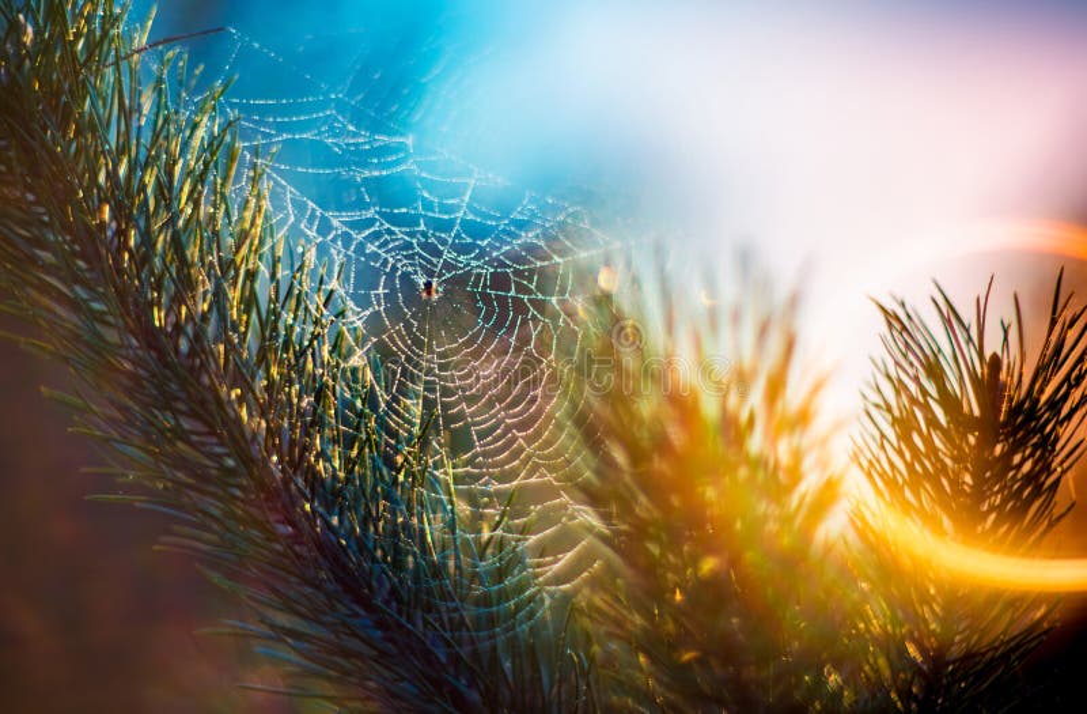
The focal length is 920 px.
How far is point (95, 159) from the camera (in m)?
0.347
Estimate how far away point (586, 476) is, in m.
0.362
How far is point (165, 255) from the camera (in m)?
0.351
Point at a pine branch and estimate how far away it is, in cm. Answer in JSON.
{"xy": [714, 520], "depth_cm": 34.9}
